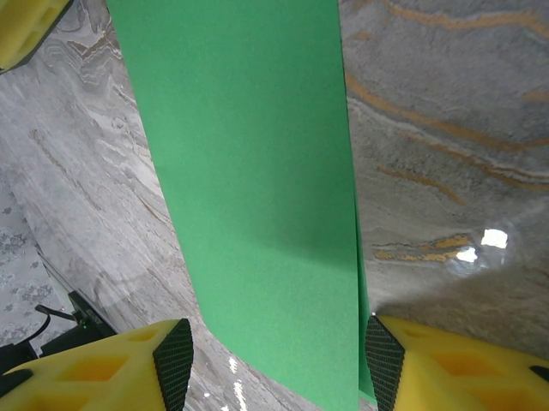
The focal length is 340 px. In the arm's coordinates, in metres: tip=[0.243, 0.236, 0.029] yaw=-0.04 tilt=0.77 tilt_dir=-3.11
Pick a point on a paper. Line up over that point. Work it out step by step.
Paper: at (258, 171)
Spot straight below the gripper: (319, 298)
Offset right in the picture ~ -0.024 m
Offset up in the picture ~ 0.037 m
Picture right, in the arm's axes = (cos(yaw), sin(yaw)) = (cos(-0.04), sin(-0.04)) = (0.999, -0.040)
Picture up, in the arm's axes = (-sin(yaw), cos(yaw)) = (0.040, 0.999)
Move = offset right * picture right + offset up * picture up = -0.024 * (0.999, -0.040) + 0.037 * (0.040, 0.999) = (-0.022, 0.038) m
Goal = tip + move = (0.243, 0.236) + (-0.022, 0.038) = (0.221, 0.274) m
Distance to move = sqrt((-0.022)**2 + 0.038**2) = 0.044 m
Already lined up (within 0.02 m)? 0.044 >= 0.02, so no
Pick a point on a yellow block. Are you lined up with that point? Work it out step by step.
Yellow block: at (25, 25)
Spot straight below the gripper: (319, 298)
Offset right in the picture ~ -0.099 m
Offset up in the picture ~ 0.078 m
Picture right, in the arm's axes = (cos(yaw), sin(yaw)) = (cos(-0.04), sin(-0.04)) = (0.999, -0.040)
Picture up, in the arm's axes = (-sin(yaw), cos(yaw)) = (0.040, 0.999)
Move = offset right * picture right + offset up * picture up = -0.099 * (0.999, -0.040) + 0.078 * (0.040, 0.999) = (-0.096, 0.082) m
Goal = tip + move = (0.243, 0.236) + (-0.096, 0.082) = (0.147, 0.318) m
Distance to move = sqrt((-0.096)**2 + 0.082**2) = 0.126 m
Lined up (within 0.02 m)? 0.126 >= 0.02, so no
